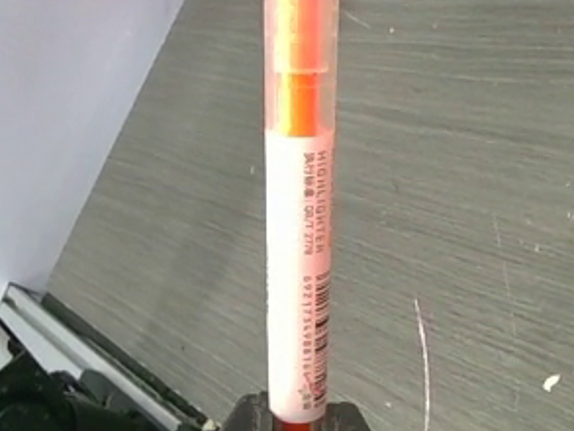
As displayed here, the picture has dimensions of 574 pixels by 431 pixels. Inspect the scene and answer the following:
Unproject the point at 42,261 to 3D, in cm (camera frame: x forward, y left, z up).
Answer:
(79.0, 24.9, -4.8)

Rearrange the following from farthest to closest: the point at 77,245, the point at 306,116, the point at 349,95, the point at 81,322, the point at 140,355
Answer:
the point at 77,245 → the point at 81,322 → the point at 140,355 → the point at 349,95 → the point at 306,116

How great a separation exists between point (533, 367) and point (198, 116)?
387 mm

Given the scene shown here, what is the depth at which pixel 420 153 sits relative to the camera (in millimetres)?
467

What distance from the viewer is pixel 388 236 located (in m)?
0.457

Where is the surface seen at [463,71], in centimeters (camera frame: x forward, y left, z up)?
(47.1, -10.5, 8.5)

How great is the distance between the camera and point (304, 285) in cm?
11.8

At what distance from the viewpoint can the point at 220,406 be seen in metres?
0.499

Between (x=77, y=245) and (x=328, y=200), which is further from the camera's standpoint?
(x=77, y=245)

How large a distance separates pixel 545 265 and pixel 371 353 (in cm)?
11.0

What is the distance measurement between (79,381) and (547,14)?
0.425m

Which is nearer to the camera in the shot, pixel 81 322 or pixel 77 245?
pixel 81 322

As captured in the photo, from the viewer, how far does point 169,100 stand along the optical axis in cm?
70.4

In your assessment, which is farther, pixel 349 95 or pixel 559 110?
pixel 349 95

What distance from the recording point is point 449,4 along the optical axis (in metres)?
0.503

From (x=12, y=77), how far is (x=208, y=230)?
0.926 feet

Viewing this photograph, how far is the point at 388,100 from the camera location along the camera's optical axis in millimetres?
504

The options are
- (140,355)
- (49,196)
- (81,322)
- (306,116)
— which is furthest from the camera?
(49,196)

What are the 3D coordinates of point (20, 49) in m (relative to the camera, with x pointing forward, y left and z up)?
(0.739, 0.244, 0.150)

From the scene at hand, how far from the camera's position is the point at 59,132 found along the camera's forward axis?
2.544ft

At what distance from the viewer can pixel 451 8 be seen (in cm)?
50.0

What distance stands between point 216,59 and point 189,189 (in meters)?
0.122

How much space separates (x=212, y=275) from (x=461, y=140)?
209 mm
